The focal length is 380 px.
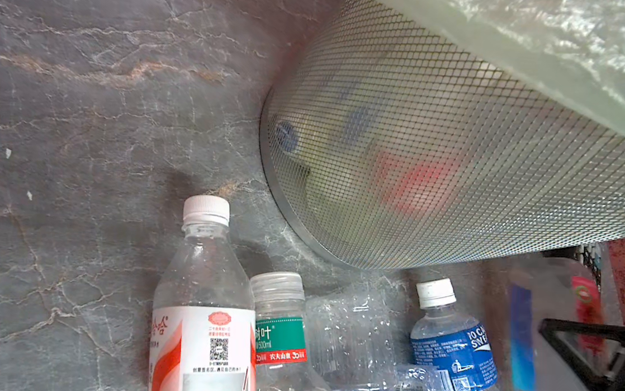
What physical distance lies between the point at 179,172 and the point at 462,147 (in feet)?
0.64

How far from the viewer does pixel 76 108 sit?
24.9 centimetres

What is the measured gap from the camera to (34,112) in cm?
23.0

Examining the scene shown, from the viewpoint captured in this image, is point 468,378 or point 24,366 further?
point 468,378

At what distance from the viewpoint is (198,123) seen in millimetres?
309

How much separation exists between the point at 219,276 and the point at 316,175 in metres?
0.13

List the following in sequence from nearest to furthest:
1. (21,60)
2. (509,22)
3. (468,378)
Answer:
(509,22)
(21,60)
(468,378)

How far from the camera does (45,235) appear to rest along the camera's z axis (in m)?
0.21

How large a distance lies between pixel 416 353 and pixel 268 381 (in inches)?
6.84

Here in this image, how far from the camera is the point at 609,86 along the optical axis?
0.14m

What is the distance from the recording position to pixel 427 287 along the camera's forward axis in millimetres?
378

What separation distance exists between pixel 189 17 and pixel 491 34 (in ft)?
0.91

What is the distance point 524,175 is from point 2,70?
320 millimetres

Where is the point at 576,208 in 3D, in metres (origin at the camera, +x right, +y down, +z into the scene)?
(0.125, 0.007, 0.208)

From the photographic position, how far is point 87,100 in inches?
10.07

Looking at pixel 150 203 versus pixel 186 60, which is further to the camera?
pixel 186 60

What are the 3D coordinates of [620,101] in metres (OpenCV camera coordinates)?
(0.097, -0.028, 0.144)

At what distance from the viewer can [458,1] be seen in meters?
0.14

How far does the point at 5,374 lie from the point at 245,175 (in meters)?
0.21

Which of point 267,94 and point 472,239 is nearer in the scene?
point 472,239

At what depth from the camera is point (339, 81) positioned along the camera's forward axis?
0.27 meters

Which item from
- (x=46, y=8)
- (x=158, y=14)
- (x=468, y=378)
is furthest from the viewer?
(x=468, y=378)

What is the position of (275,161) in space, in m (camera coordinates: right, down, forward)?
(-0.035, -0.026, 0.328)
